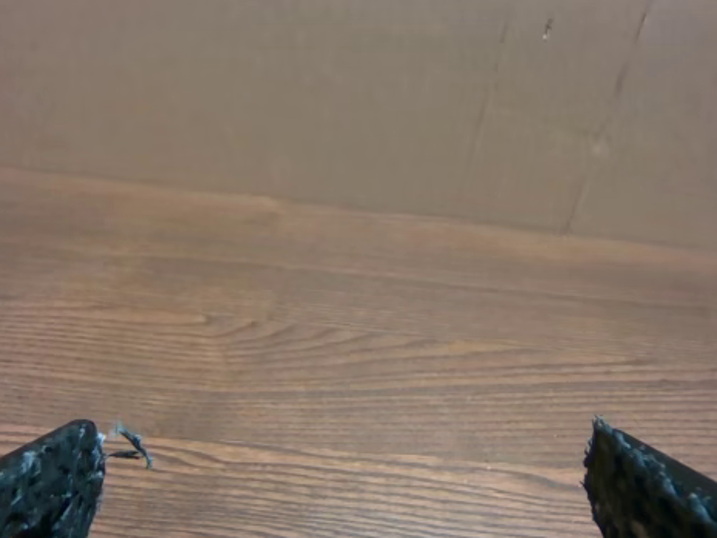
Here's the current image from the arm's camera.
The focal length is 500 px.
- Need depth of the point at x=153, y=222 from the camera. (Unit: millimetres) Tell me briefly.
- I'd say 516 millimeters.
- How far does the camera sit from the point at x=309, y=455? (Unit: millimetres) Tell me briefly.
- That's 294 millimeters.
- Which one is farther, camera-wise: the point at x=557, y=233 or the point at x=215, y=232? Tell me briefly.
- The more distant is the point at x=557, y=233.
- For this image, determine the depth of the point at x=261, y=338. (Unit: millimetres) Tell me briefly.
- I'd estimate 379 millimeters.
- how far is it the point at x=261, y=338 to the point at x=99, y=190
(Unit: millimetres) Tell me briefly.
- Roughly 323 millimeters.
- Between the point at x=99, y=190 and the point at x=228, y=375, which is nearer the lens? Tell me briefly.
- Going with the point at x=228, y=375.
